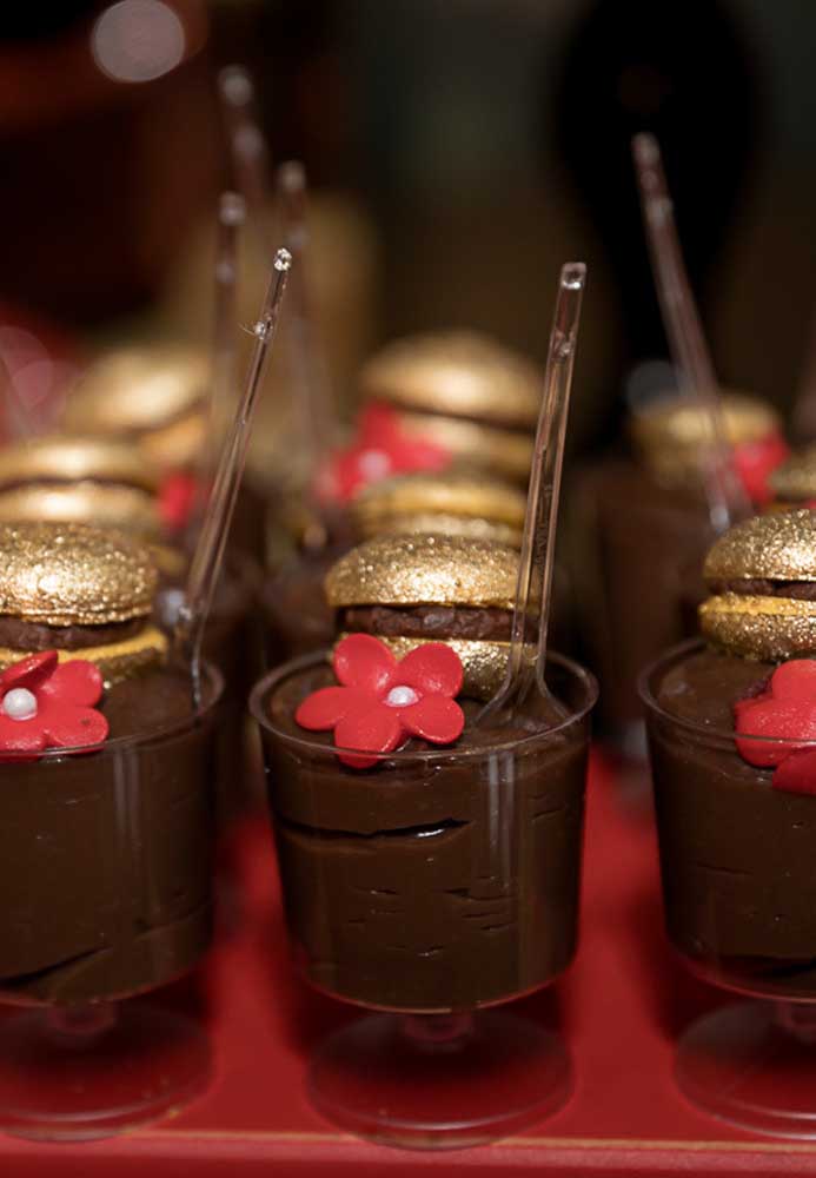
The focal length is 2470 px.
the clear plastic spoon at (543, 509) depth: 0.355 metres
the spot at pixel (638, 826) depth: 0.456 metres
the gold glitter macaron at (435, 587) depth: 0.358 metres
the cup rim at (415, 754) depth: 0.339 metres
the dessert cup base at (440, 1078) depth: 0.375 metres
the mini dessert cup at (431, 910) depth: 0.346 metres
